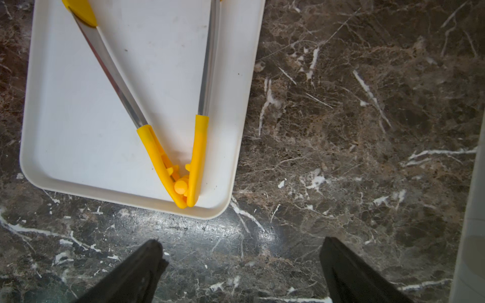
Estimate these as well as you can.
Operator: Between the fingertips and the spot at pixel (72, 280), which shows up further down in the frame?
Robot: The spot at pixel (72, 280) is further down in the frame.
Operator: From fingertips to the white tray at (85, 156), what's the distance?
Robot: Around 9.7 inches, I'd say.
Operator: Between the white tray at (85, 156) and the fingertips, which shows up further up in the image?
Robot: In the image, the white tray at (85, 156) appears further up.
